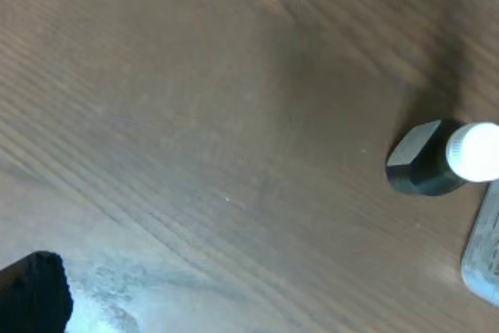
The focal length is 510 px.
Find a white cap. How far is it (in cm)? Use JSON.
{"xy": [481, 151], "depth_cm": 25.7}
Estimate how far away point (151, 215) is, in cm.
33.9
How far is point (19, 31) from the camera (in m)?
0.347
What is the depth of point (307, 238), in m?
0.349
